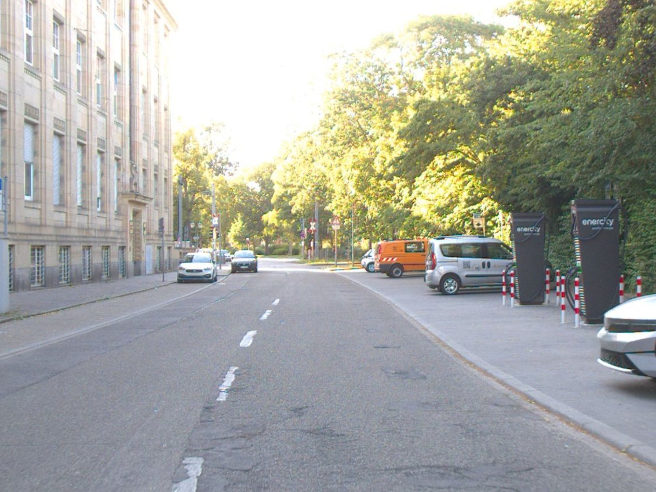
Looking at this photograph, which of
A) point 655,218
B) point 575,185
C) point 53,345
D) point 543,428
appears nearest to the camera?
point 543,428

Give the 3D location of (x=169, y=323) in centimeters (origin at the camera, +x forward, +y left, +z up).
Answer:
(2145, 361, -168)

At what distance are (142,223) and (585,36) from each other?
30913 mm

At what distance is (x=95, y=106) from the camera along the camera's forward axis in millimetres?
41668

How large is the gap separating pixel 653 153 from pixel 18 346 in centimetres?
1545

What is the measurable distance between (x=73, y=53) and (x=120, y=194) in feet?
34.5

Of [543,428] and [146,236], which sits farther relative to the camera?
[146,236]

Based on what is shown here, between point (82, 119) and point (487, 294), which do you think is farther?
point (82, 119)

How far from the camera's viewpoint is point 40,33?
3426cm

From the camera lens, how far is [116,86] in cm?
4729

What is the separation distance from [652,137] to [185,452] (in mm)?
18999

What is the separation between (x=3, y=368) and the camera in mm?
13468

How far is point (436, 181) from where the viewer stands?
47.7 m

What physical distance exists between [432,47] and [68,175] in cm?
3427

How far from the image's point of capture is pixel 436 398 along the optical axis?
10.3 meters

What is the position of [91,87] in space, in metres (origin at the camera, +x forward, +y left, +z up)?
(41.12, 10.30, 6.60)

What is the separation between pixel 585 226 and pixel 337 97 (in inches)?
1971

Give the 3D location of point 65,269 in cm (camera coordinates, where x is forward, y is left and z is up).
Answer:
(3738, 1038, -89)

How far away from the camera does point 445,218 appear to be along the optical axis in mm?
53989

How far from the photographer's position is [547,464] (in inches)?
276

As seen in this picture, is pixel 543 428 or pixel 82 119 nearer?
pixel 543 428

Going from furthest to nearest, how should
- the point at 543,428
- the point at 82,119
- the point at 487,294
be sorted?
the point at 82,119 > the point at 487,294 > the point at 543,428

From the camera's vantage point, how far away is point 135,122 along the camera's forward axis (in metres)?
50.7
